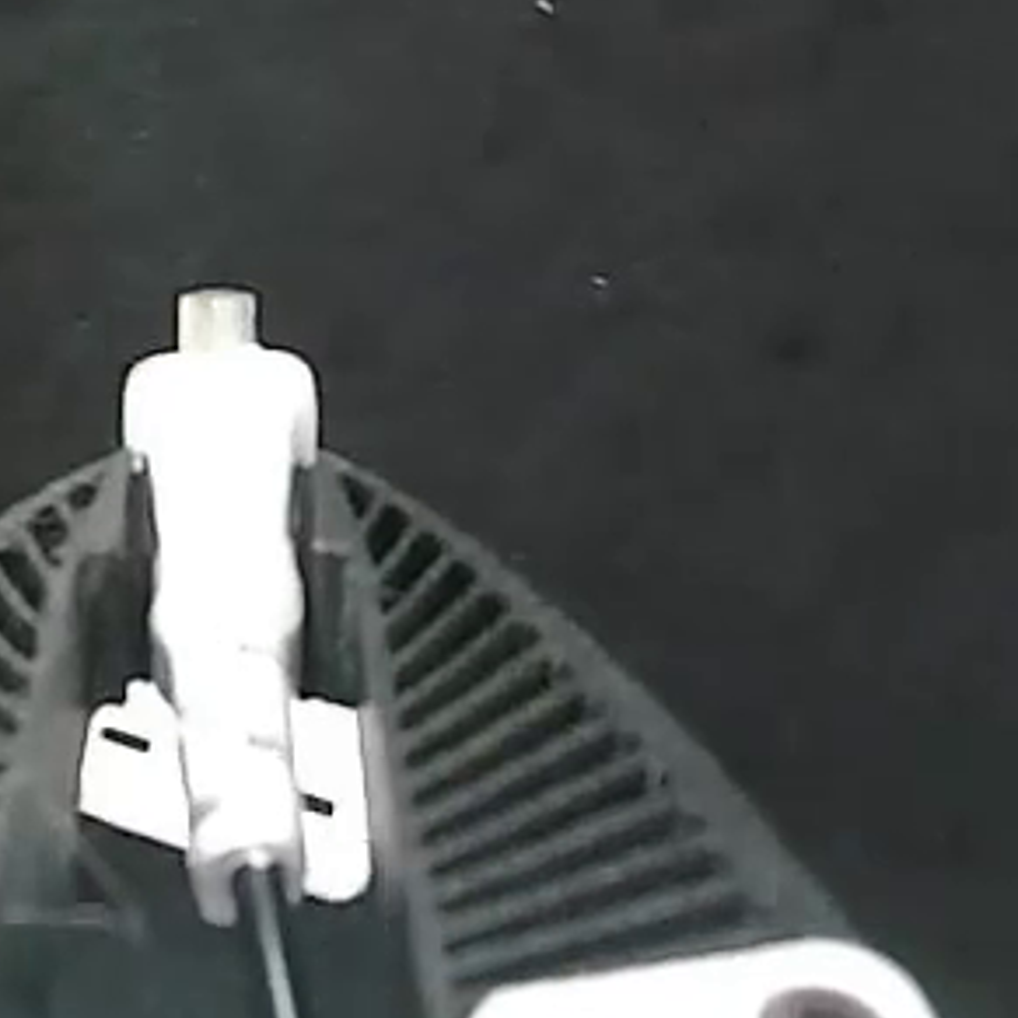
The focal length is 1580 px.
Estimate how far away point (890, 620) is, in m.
0.20
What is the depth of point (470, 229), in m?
0.22
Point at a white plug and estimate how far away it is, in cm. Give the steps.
Position in the image: (225, 411)
Edge pixels: (220, 292), (220, 921)
Span in the image = 921 - 292 = 629 px
Physical span ≈ 5.0 cm
Distance = focal length * physical span / span in the image = 1580 * 5.0 / 629 = 12.6 cm
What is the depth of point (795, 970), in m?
0.08
